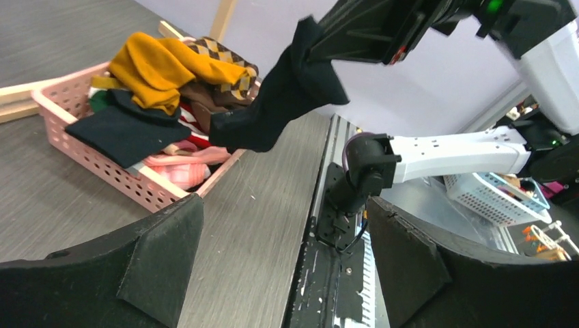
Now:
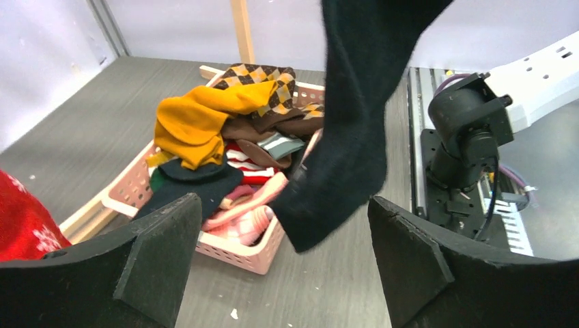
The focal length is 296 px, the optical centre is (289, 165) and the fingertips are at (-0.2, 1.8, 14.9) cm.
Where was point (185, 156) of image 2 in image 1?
[140, 93]
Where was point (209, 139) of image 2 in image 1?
[168, 88]
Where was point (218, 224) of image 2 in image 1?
[158, 164]
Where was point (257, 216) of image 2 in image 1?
[195, 171]
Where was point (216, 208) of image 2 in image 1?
[159, 150]
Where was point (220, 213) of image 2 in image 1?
[162, 155]
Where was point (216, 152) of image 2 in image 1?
[171, 102]
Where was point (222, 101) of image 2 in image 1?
[195, 62]
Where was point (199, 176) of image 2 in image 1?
[152, 115]
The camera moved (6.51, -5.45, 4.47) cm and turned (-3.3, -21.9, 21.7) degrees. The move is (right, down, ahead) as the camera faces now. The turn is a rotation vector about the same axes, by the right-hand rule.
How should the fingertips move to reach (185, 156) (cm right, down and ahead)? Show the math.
In image 1: (140, 93)
Lens distortion: small
With the camera's turn undone = (140, 93) rotated by (3.3, 21.9, -21.7) degrees = (244, 119)
Parallax in x = 244 - 185 = 59 px
Pixels from centre = 244 - 289 = -45 px
Depth = (focal length · move right - pixels from centre · move ahead) / parallax = (296 · 6.51 - (-45) · 4.47) / 59 = (1926.96 - (-201.15)) / 59 = 2128.11 / 59 = 36.1 cm
Right of the camera = (x - centre x) · depth / focal length = (185 - 289) · 36.1 / 296 = -12.7 cm
Down from the camera = (y - centre y) · depth / focal length = (156 - 165) · 36.1 / 296 = -1.1 cm
Offset = (right, down, depth) - fingertips = (-12.7, -1.1, 36.1) - (-0.2, 1.8, 14.9) = (-12.5, -2.9, 21.2) cm
Would closing now pinch that exact spot? no
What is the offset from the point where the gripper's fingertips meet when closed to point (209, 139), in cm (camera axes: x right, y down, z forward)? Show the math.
In image 1: (168, 88)
Lens distortion: small
With the camera's turn undone = (168, 88) rotated by (3.3, 21.9, -21.7) degrees = (263, 104)
Parallax in x = 263 - 209 = 54 px
Pixels from centre = 263 - 289 = -26 px
Depth = (focal length · move right - pixels from centre · move ahead) / parallax = (296 · 6.51 - (-26) · 4.47) / 54 = (1926.96 - (-116.22)) / 54 = 2043.18 / 54 = 37.8 cm
Right of the camera ≈ -10.2 cm
Down from the camera ≈ -3.5 cm
Offset = (right, down, depth) - fingertips = (-10.2, -3.5, 37.8) - (-0.2, 1.8, 14.9) = (-10.0, -5.3, 22.9) cm
Would closing now pinch that exact spot? no
